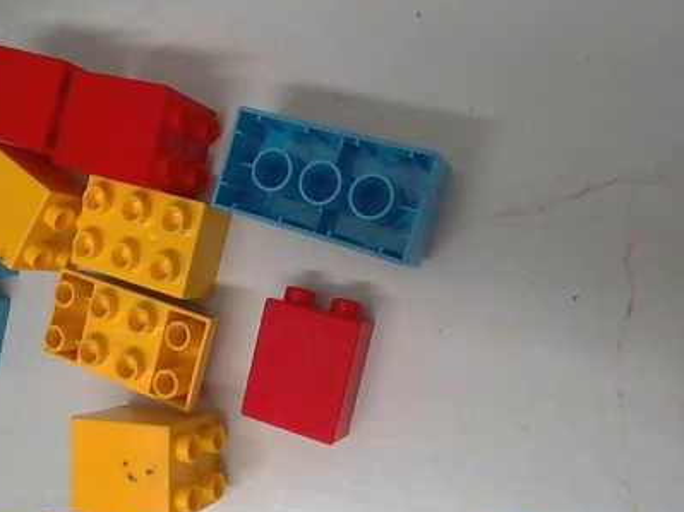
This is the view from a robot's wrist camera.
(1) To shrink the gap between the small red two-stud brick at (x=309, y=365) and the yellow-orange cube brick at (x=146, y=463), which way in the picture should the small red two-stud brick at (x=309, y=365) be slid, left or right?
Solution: left
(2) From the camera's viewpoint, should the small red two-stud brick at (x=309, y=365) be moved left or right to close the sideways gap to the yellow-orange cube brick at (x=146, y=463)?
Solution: left
